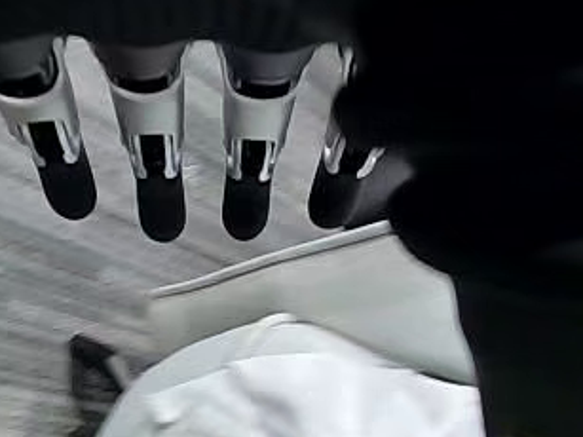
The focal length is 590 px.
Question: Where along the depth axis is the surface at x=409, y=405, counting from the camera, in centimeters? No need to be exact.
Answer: approximately 33 centimeters

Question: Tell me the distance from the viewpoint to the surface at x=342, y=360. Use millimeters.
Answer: approximately 335 millimeters

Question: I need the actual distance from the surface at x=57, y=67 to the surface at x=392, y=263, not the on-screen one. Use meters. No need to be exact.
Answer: approximately 0.26 meters

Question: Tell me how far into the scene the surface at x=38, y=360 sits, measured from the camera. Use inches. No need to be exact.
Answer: approximately 21 inches

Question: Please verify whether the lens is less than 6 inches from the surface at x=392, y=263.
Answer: nope

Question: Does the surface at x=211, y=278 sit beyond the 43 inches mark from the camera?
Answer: nope

